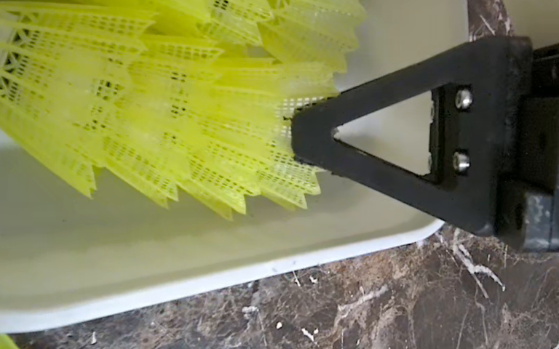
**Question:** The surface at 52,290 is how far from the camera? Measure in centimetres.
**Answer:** 15.1 centimetres.

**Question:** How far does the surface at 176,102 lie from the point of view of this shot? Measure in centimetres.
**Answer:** 18.2 centimetres.

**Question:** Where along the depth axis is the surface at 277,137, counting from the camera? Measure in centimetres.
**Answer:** 19.5 centimetres.

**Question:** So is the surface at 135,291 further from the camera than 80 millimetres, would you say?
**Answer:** Yes.

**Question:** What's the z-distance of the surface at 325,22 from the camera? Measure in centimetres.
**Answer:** 21.7 centimetres.

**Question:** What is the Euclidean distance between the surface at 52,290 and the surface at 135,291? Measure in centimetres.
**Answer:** 2.2 centimetres.

